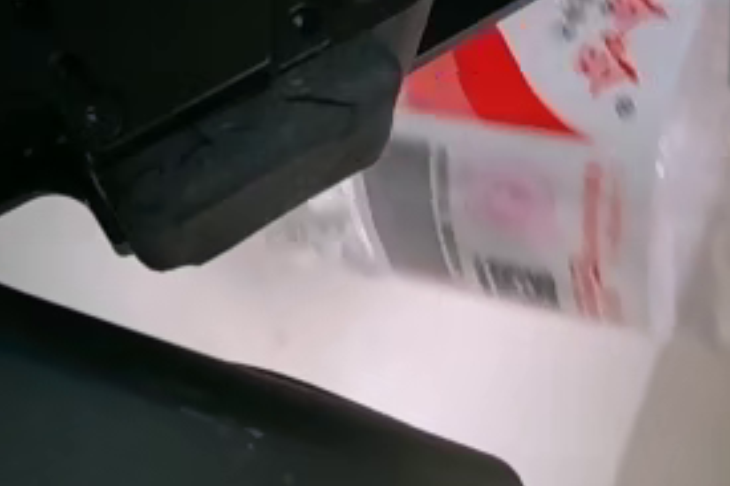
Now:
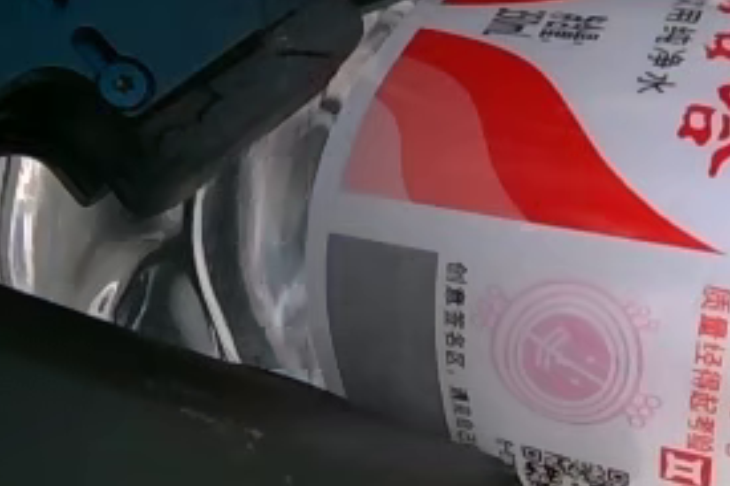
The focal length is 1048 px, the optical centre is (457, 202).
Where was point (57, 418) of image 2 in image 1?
on the gripper
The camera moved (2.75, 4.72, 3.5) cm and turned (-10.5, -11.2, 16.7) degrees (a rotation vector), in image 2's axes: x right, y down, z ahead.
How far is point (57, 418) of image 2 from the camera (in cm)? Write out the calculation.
Same point in image 1: it moves with the camera, so can't triangulate
Depth ≈ 5.8 cm
